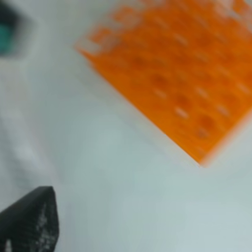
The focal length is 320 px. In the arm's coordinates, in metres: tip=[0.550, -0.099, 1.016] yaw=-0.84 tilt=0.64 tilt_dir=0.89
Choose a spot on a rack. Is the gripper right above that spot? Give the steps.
Rack: pixel (192, 78)
Going straight down, the gripper lands at: (187, 203)
Gap right in the image ≈ 0.008 m
Gap up in the image ≈ 0.132 m
Image right, in the arm's axes = (cos(yaw), sin(yaw)) = (cos(-0.84), sin(-0.84)) = (0.667, -0.745)
Image up, in the arm's axes = (-sin(yaw), cos(yaw)) = (0.745, 0.667)
Move = gap right * image right + gap up * image up = 0.008 * (0.667, -0.745) + 0.132 * (0.745, 0.667) = (0.104, 0.082) m
Target = tip + move = (0.550, -0.099) + (0.104, 0.082) = (0.654, -0.017) m
Length of the move = sqrt(0.104^2 + 0.082^2) = 0.132 m
Lined up (within 0.02 m)? 0.132 >= 0.02, so no
